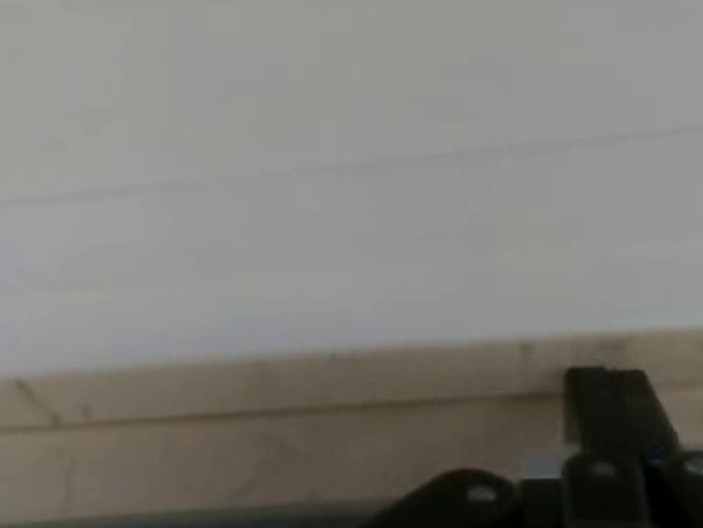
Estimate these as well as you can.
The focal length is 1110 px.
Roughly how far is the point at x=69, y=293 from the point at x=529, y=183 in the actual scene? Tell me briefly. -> About 9.9 cm, straight-line.
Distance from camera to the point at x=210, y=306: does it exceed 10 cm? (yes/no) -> Yes.
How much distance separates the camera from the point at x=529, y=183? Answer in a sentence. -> Its depth is about 23.6 cm.
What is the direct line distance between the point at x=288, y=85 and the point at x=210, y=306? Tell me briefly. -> About 7.7 cm, straight-line.
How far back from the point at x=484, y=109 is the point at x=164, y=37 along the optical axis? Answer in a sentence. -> That's about 4.4 cm.
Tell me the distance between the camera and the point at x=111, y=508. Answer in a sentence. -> That's 24.2 cm.
